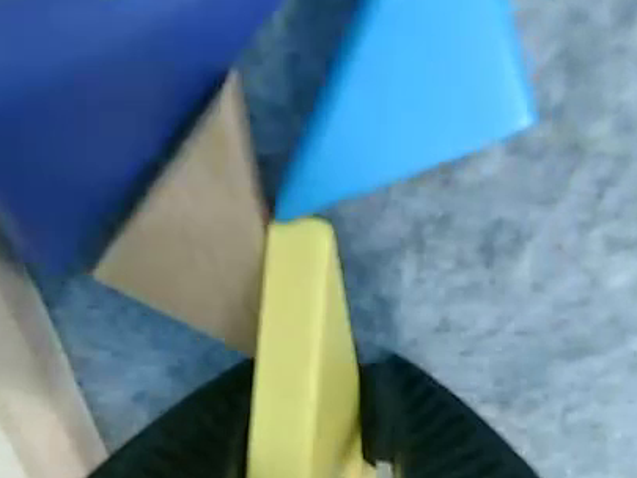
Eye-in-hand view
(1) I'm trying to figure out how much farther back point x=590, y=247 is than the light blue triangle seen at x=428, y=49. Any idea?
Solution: 24 millimetres
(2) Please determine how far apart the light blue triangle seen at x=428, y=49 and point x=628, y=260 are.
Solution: 48 millimetres
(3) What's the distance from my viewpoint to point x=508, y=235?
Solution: 102 millimetres
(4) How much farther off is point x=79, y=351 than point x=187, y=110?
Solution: 29 millimetres
